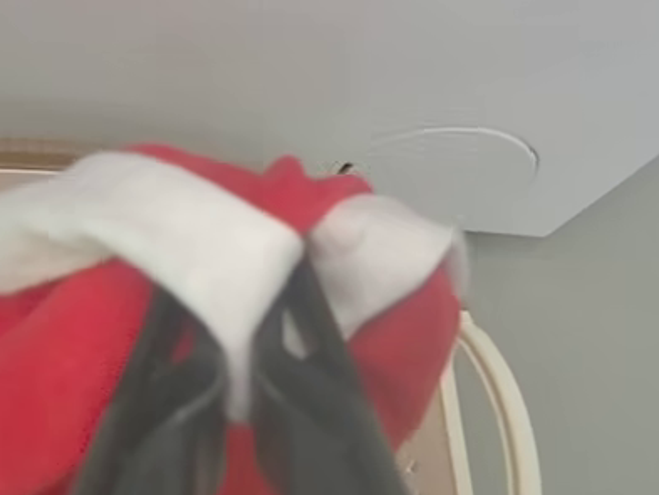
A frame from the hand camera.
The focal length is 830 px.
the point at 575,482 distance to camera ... 0.519m.
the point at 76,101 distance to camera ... 0.371m.
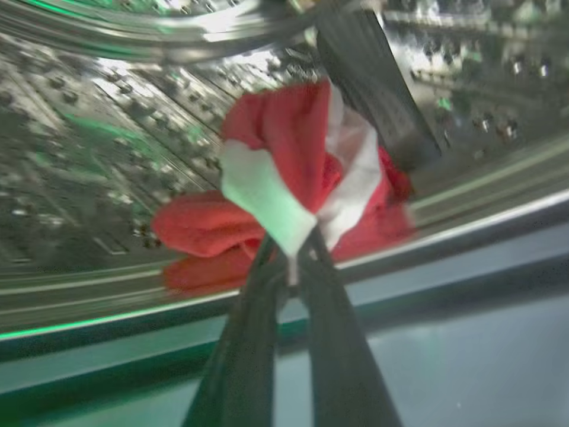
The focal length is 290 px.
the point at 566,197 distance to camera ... 0.109m.
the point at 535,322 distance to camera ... 0.114m.
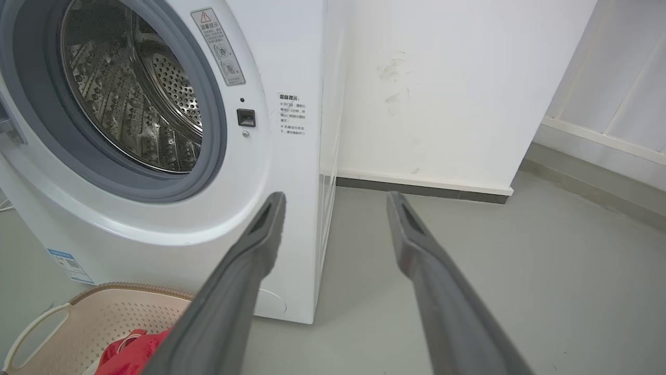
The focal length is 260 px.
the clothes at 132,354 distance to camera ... 0.428m.
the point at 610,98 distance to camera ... 1.040m.
